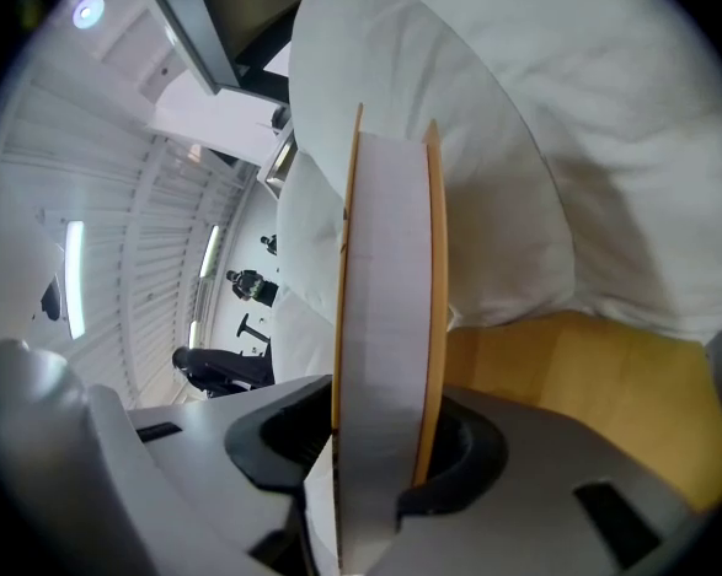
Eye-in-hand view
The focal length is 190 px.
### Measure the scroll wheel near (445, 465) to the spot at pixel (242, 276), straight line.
This image doesn't seem to have a scroll wheel in it.

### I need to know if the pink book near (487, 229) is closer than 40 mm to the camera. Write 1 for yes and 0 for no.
I'd need a view that shows the pink book, and this one doesn't.

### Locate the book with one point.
(388, 274)

